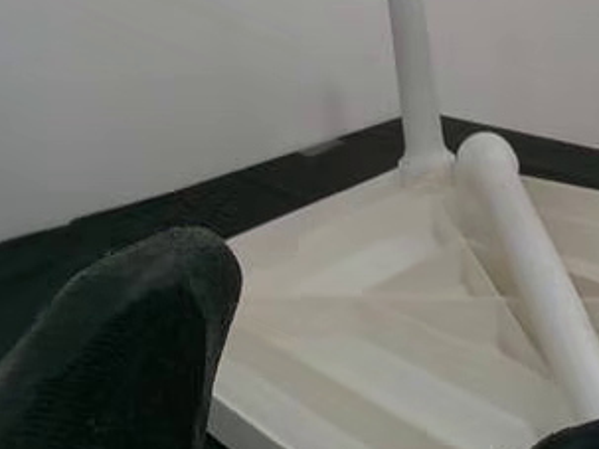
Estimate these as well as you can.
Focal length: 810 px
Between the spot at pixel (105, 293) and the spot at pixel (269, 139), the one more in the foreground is the spot at pixel (105, 293).
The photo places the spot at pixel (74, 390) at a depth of 0.071 meters.
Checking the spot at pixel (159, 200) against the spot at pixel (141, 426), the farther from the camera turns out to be the spot at pixel (159, 200).
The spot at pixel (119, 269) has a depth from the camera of 0.087 meters.
